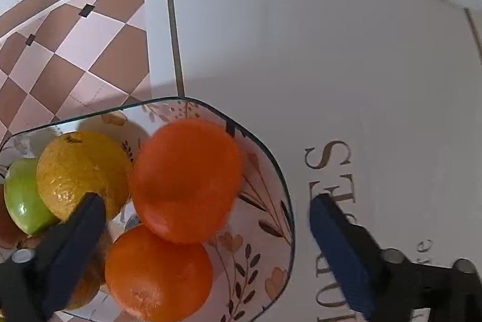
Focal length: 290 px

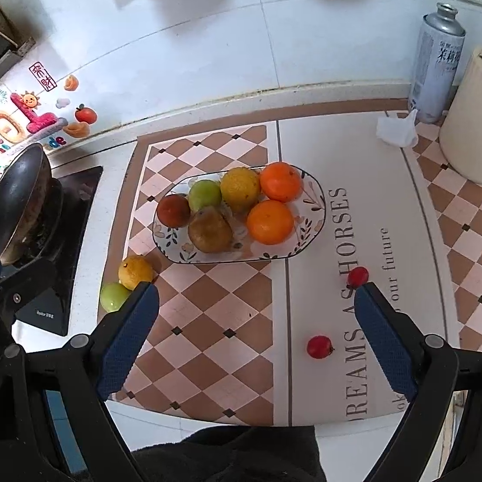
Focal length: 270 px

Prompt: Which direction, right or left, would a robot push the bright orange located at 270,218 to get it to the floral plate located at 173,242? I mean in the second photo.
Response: Left

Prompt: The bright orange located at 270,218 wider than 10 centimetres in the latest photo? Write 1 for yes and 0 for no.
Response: 0

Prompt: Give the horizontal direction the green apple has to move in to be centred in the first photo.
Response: Right

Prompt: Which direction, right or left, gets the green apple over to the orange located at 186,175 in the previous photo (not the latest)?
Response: Right

